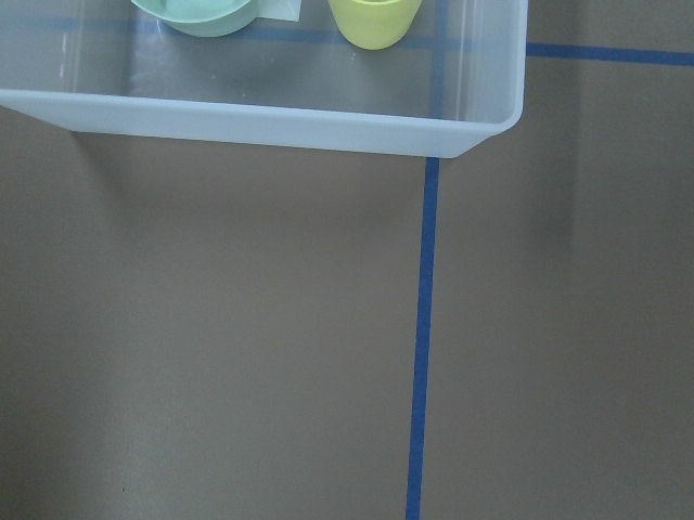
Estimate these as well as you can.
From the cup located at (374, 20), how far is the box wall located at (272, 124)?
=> Best guess: 95 mm.
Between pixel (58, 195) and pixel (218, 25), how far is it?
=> approx 173 mm
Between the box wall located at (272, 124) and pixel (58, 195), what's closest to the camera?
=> It's the box wall located at (272, 124).
